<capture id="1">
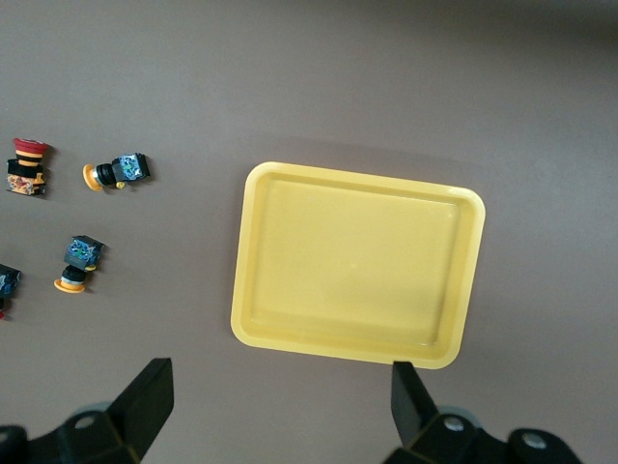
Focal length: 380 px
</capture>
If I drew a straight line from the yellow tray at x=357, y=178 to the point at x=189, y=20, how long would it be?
The distance is about 31.8 centimeters.
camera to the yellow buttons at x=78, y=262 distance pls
The camera is 52.5 centimeters from the yellow buttons at x=78, y=262.
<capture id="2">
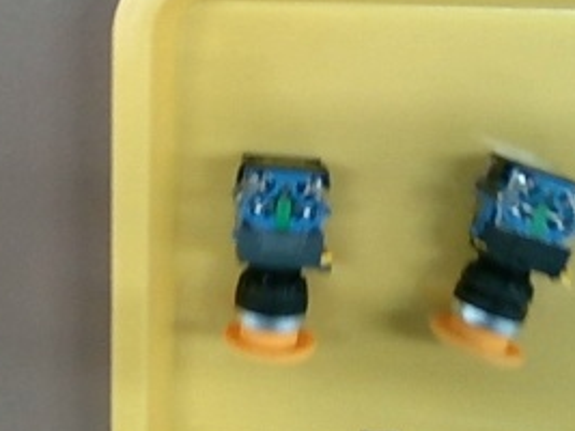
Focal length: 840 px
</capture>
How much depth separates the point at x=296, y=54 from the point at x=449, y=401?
Roughly 5.4 centimeters farther from the camera.
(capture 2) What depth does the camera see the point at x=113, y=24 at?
32.4 centimeters.
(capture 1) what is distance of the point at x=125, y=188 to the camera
Approximately 54.2 centimeters.
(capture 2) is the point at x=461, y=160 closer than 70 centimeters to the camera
yes
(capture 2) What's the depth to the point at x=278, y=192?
The point at x=278, y=192 sits about 32.1 centimeters away.
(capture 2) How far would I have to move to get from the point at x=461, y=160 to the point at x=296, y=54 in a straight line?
About 8.2 centimeters.
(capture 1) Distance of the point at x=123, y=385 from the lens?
I'd say 57.9 centimeters.
